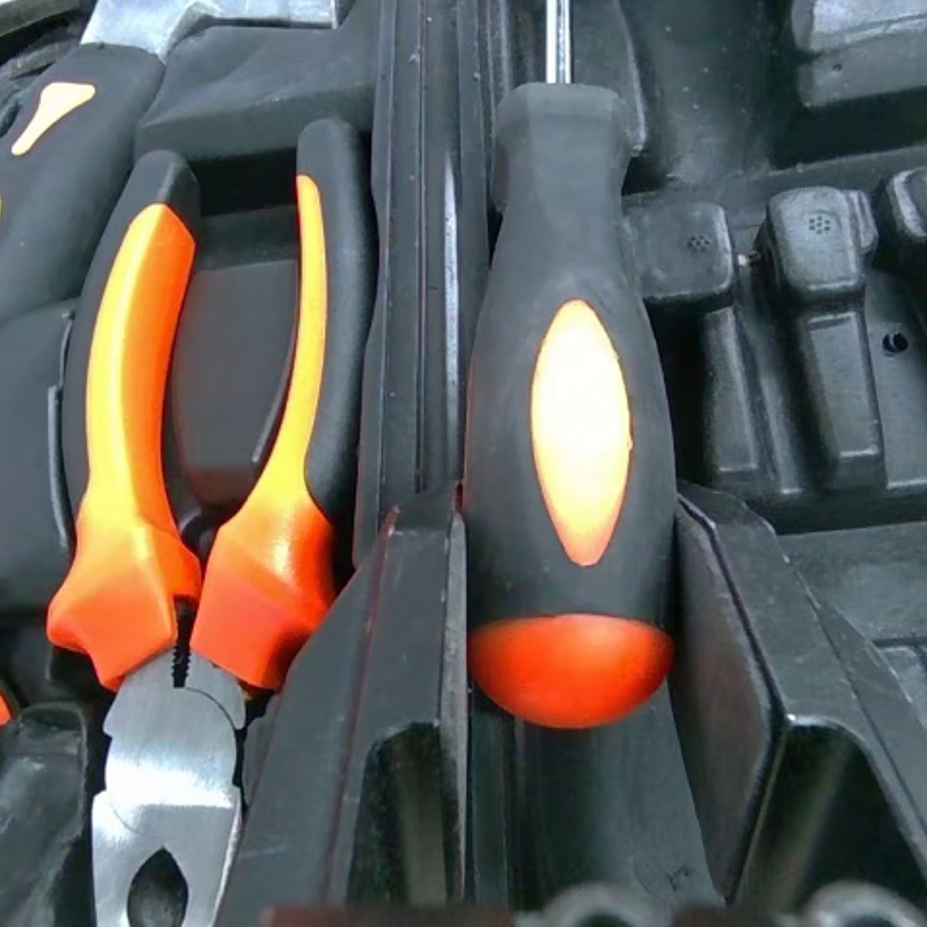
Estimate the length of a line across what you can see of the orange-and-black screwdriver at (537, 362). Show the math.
True size ≈ 2.2 cm
Edges: (471, 362), (658, 362)
Size in pixels = 658 − 471 = 187 px
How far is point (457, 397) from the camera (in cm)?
11.1
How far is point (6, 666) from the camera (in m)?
0.120
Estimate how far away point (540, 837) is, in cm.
9.5
